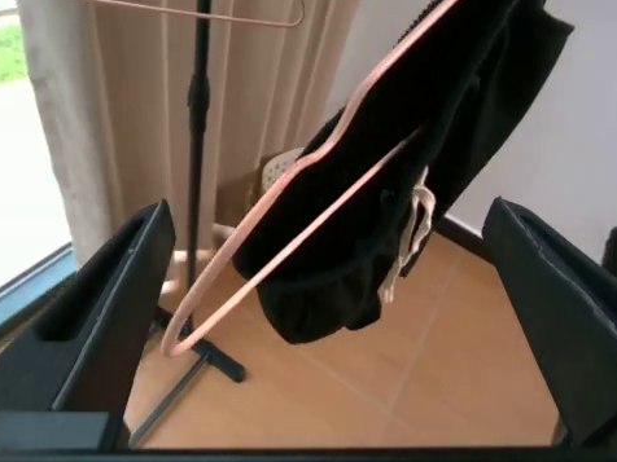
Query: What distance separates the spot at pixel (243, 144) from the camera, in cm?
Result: around 119.7 centimeters
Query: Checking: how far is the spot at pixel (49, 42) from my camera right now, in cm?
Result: around 60.1 centimeters
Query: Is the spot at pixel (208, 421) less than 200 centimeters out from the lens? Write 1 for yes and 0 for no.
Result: 1
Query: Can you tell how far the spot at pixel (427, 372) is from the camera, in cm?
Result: around 136.2 centimeters
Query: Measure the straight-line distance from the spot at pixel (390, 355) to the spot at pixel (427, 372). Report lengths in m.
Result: around 0.127 meters
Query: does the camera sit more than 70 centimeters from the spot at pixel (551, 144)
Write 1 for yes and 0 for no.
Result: 1
